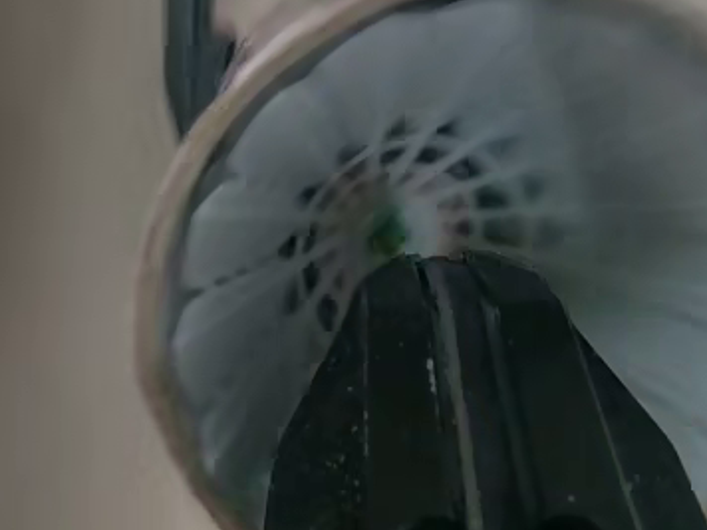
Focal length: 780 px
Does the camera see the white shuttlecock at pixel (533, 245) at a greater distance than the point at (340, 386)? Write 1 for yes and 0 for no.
1

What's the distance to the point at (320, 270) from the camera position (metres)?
0.116 meters.

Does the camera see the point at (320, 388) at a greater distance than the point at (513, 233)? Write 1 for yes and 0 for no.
0

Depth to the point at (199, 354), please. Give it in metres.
0.082 meters.

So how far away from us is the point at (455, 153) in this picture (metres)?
0.113 meters.

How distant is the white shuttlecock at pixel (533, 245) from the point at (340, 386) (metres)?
0.056 meters.

